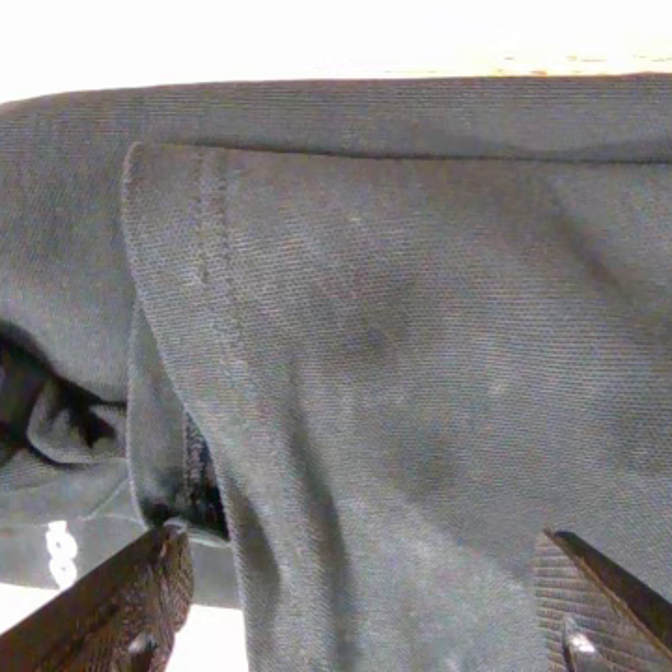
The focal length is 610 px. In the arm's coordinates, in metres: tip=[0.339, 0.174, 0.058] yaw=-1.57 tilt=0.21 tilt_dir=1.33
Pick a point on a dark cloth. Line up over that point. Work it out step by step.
Dark cloth: pixel (531, 307)
Going straight down, the gripper lands at: (408, 404)
Gap right in the picture ≈ 0.026 m
Gap up in the picture ≈ 0.025 m
Picture right, in the arm's axes = (cos(yaw), sin(yaw)) = (cos(-1.57), sin(-1.57)) = (0.001, -1.000)
Picture up, in the arm's axes = (-sin(yaw), cos(yaw)) = (1.000, 0.001)
Move = gap right × picture right + gap up × picture up = 0.026 × (0.001, -1.000) + 0.025 × (1.000, 0.001) = (0.025, -0.026) m
New position = tip + move = (0.339, 0.174) + (0.025, -0.026) = (0.364, 0.148) m
Distance to move = √(0.025² + (-0.026)²) = 0.036 m
Lined up before moving (within 0.02 m)? 0.036 ≥ 0.02, so no
